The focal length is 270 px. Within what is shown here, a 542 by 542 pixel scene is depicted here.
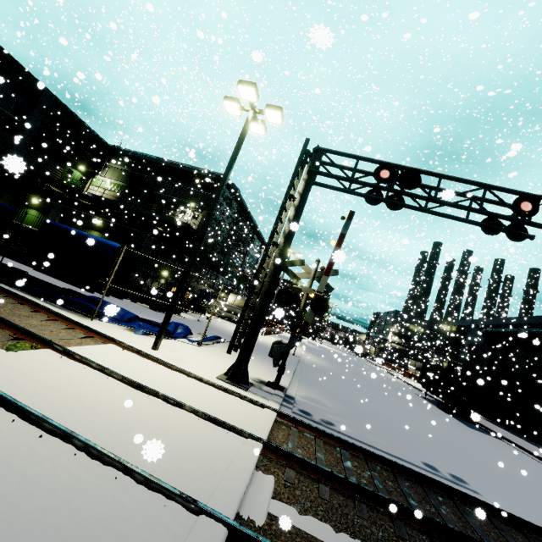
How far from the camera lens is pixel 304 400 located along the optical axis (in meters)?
10.8

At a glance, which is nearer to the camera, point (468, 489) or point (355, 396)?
point (468, 489)

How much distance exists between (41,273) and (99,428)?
18575 mm

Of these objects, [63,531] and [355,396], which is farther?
[355,396]

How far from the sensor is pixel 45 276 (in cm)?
1734

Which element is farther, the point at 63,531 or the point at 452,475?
the point at 452,475

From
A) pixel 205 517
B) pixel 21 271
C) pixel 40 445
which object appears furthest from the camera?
pixel 21 271

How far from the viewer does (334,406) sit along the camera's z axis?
38.3 ft

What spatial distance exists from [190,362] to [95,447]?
600 centimetres

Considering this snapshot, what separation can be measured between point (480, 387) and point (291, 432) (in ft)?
66.2

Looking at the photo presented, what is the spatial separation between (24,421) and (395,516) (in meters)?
6.06

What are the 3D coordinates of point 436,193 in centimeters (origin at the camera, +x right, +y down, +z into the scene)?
(543, -254, 889)

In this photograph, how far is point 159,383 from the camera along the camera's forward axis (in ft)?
21.8

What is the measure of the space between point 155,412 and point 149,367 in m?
2.58

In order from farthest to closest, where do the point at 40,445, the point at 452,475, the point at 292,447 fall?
the point at 452,475 > the point at 292,447 > the point at 40,445

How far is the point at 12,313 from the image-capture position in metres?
7.93

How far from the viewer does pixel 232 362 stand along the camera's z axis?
11.7 m

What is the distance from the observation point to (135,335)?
10906 mm

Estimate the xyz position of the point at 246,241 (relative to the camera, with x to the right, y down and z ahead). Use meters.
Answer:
(-3.87, -4.68, 43.41)

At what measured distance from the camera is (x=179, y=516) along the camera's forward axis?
3.08 metres

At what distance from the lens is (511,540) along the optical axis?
557 cm

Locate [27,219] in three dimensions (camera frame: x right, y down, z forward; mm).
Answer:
(-20159, -4242, 22438)

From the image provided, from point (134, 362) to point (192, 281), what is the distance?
75.8 feet
